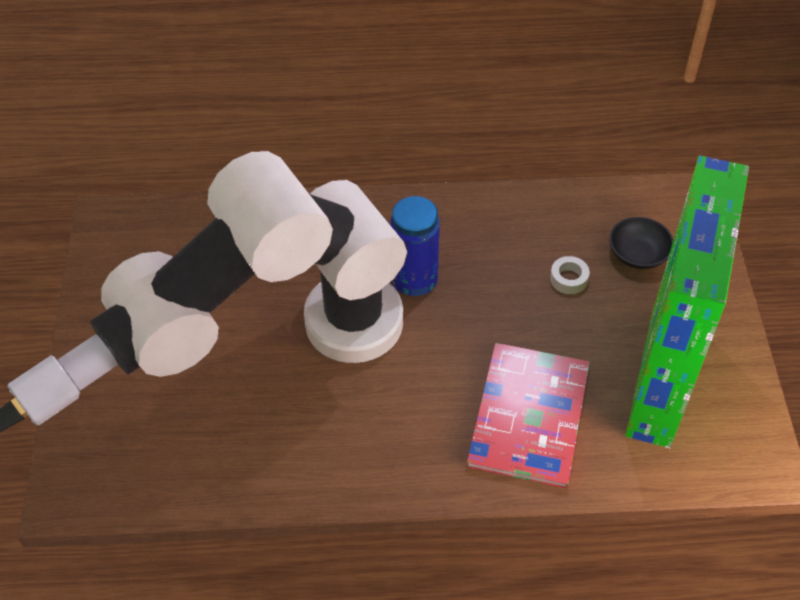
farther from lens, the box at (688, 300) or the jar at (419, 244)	the jar
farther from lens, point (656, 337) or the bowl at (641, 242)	the bowl at (641, 242)
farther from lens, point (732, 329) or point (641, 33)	point (641, 33)
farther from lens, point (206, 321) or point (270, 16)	point (270, 16)
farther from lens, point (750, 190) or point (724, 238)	point (750, 190)
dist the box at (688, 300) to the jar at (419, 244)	0.4 m
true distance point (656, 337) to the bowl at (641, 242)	0.4 m
